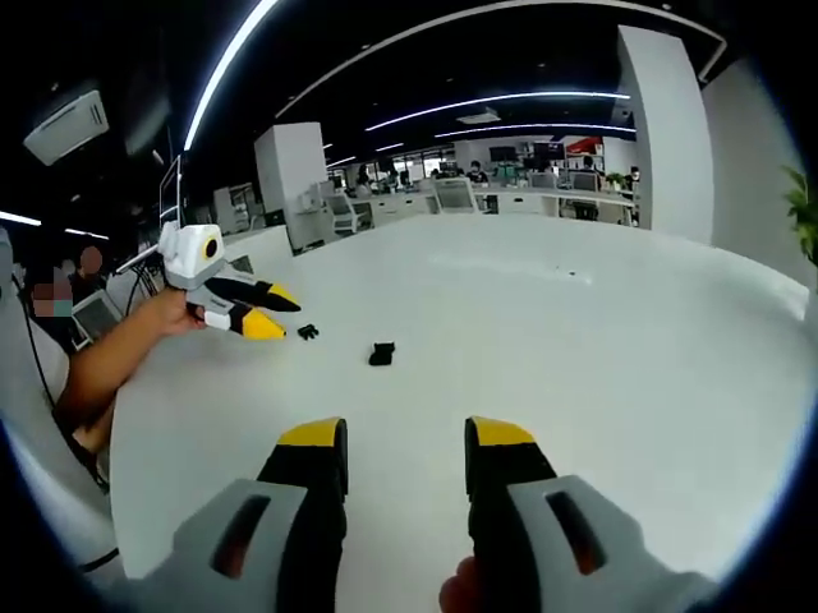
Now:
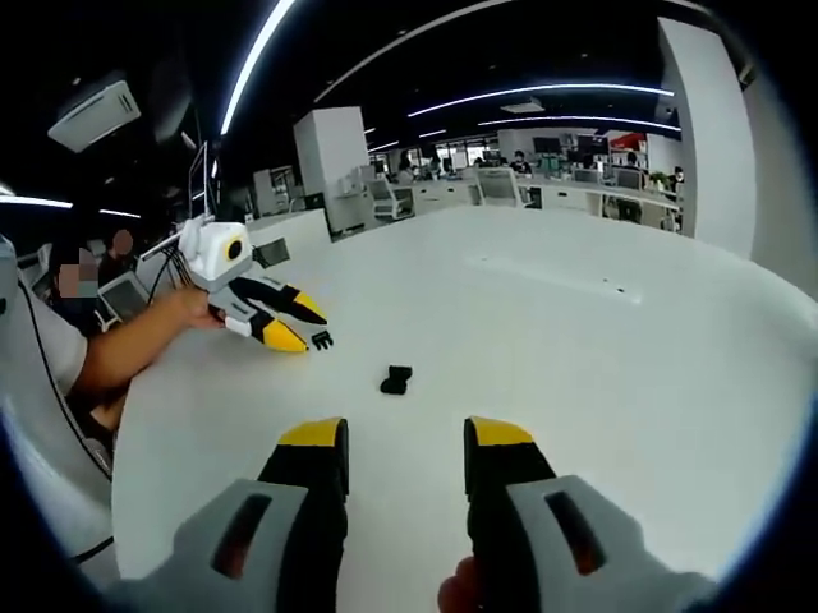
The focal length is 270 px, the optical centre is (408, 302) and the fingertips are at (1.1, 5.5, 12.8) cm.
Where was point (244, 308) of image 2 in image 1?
[222, 302]
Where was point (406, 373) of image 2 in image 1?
[390, 347]
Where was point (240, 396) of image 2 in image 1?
[226, 398]
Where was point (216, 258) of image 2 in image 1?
[195, 256]
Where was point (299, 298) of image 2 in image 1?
[273, 289]
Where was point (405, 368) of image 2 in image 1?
[389, 344]
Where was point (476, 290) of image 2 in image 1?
[444, 282]
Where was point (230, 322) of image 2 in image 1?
[210, 317]
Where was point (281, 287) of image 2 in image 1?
[255, 283]
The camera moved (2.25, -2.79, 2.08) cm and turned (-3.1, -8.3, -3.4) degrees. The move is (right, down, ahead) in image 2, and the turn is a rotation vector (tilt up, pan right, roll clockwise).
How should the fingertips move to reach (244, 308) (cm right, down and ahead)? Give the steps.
Match in image 1: (222, 302)
Lens distortion: too large to triangulate
Depth by eye ~ 26.5 cm
Right of the camera ~ -18.6 cm
Down from the camera ~ 0.7 cm
Offset = (right, down, depth) - fingertips = (-18.6, 0.7, 26.5) - (1.1, 5.5, 12.8) = (-19.7, -4.8, 13.7) cm
Would the fingertips close on that exact spot? no
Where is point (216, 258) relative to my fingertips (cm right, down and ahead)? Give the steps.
Match in image 1: (195, 256)
Lens distortion: too large to triangulate
Depth by eye ~ 23.5 cm
Right of the camera ~ -20.8 cm
Down from the camera ~ -4.7 cm
Offset = (right, down, depth) - fingertips = (-20.8, -4.7, 23.5) - (1.1, 5.5, 12.8) = (-21.9, -10.2, 10.7) cm
Would the fingertips close on that exact spot? no
